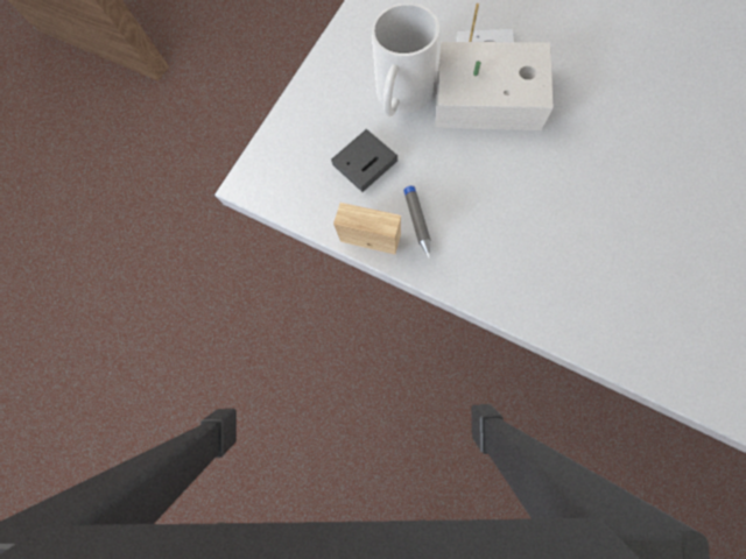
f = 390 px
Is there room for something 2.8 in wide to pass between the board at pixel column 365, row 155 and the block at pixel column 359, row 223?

No.

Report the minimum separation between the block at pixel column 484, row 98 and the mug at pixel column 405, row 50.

About 0.2 in.

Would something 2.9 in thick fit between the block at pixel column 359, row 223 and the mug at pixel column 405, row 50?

Yes.

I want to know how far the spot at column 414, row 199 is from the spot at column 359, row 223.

About 3.3 in.

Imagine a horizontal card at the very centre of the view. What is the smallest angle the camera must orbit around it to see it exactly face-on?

About 17 degrees.

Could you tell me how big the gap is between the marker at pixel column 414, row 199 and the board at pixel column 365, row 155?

About 1.4 in.

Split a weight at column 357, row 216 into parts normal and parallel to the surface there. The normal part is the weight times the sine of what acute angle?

About 90 degrees.

